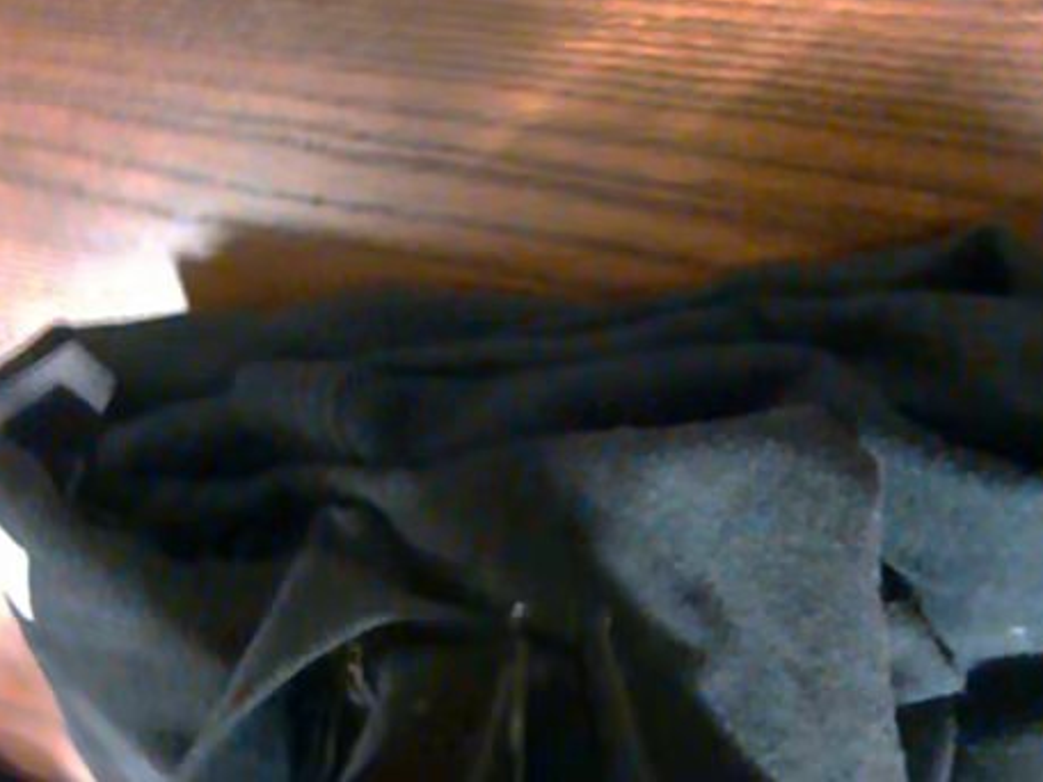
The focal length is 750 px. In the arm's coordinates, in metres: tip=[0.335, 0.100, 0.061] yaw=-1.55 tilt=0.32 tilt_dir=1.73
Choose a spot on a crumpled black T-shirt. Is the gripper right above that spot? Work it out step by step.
Crumpled black T-shirt: at (751, 485)
Going straight down, the gripper lands at: (664, 391)
Error right in the picture ≈ 0.020 m
Error up in the picture ≈ 0.019 m, ignoring height (the point only appears below the landing spot because of the viewpoint)
Picture right, in the arm's axes = (cos(yaw), sin(yaw)) = (cos(-1.55), sin(-1.55)) = (0.021, -1.000)
Picture up, in the arm's axes = (-sin(yaw), cos(yaw)) = (1.000, 0.021)
Move = error right × picture right + error up × picture up = 0.020 × (0.021, -1.000) + 0.019 × (1.000, 0.021) = (0.019, -0.020) m
Goal = tip + move = (0.335, 0.100) + (0.019, -0.020) = (0.354, 0.080) m
Distance to move = √(0.019² + (-0.020)²) = 0.028 m
Lined up (within 0.02 m)? 0.028 ≥ 0.02, so no
